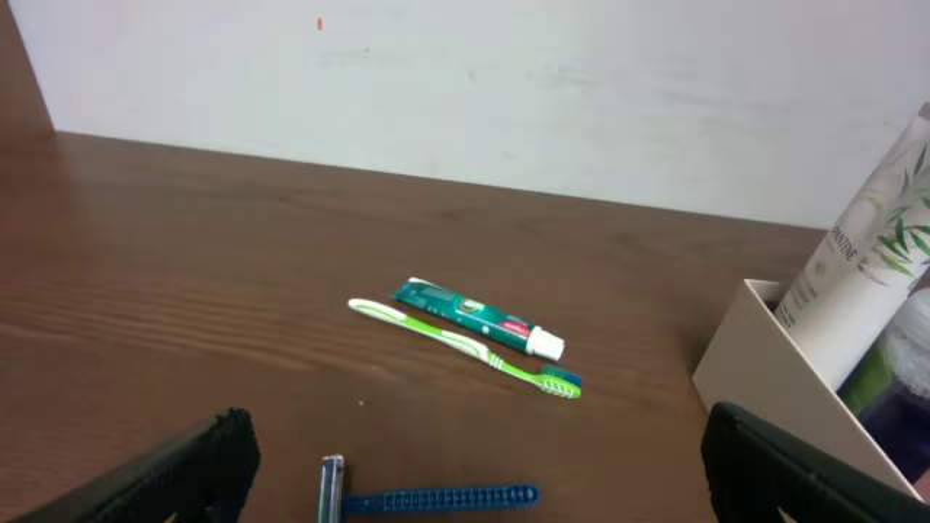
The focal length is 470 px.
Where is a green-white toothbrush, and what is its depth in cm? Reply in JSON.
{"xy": [557, 382], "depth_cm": 32.3}
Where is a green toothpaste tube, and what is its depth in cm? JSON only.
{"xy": [488, 321], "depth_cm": 35.6}
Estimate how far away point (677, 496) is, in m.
0.27
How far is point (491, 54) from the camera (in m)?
0.53
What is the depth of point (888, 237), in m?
0.22
